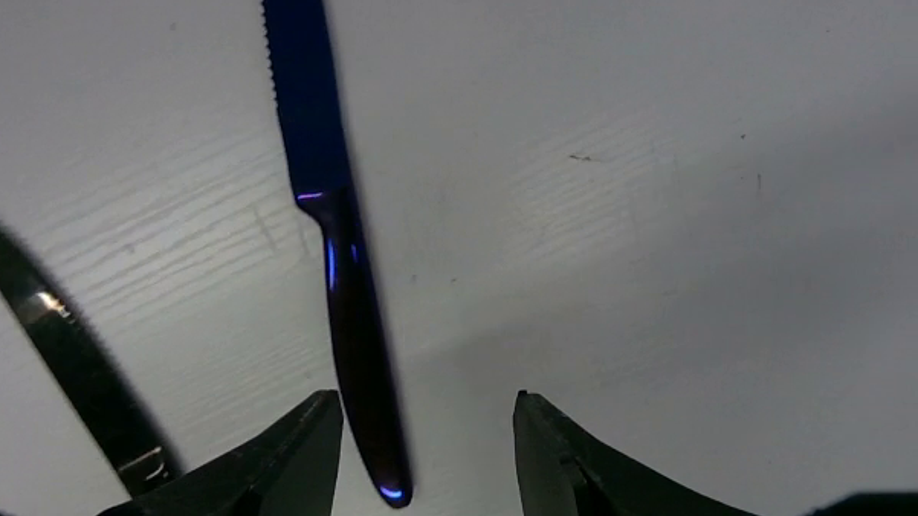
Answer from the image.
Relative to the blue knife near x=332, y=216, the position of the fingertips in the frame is lower.
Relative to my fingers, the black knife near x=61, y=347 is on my left.
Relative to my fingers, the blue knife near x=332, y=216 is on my left.
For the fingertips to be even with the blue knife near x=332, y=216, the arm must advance 2.5 in.
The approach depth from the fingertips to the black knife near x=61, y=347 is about 1.6 in.
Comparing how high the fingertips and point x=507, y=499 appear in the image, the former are higher.
